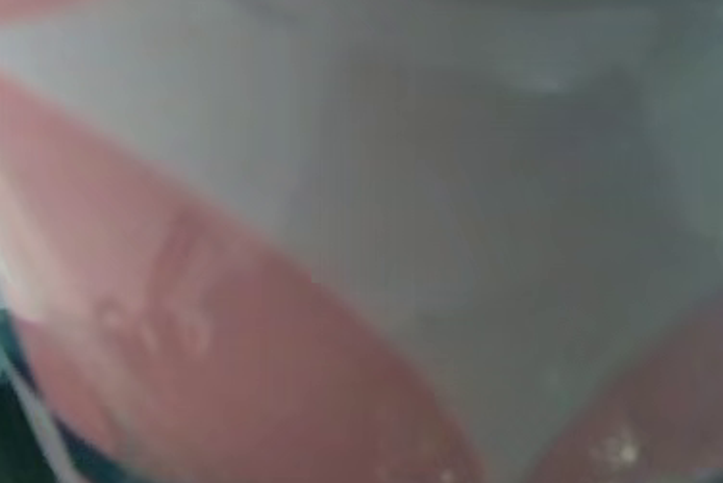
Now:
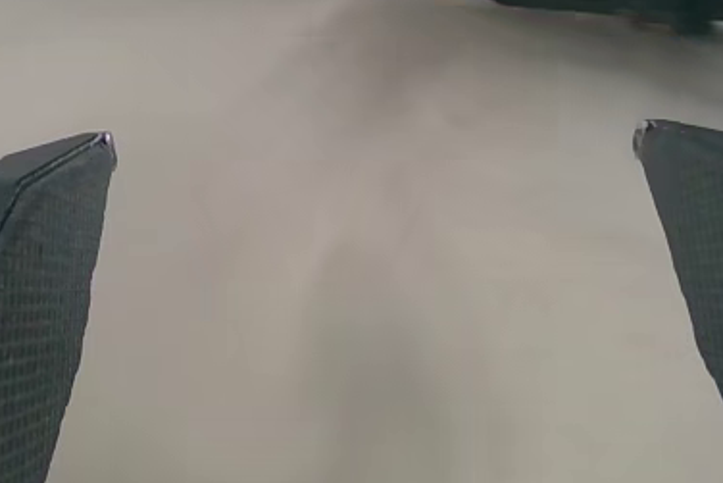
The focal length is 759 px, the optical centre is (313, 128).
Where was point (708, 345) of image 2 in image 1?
on the gripper
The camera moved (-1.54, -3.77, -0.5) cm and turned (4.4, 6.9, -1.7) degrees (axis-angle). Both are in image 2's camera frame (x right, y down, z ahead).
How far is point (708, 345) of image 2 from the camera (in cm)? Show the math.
Same point in image 1: it moves with the camera, so can't triangulate
Depth ~ 8.4 cm
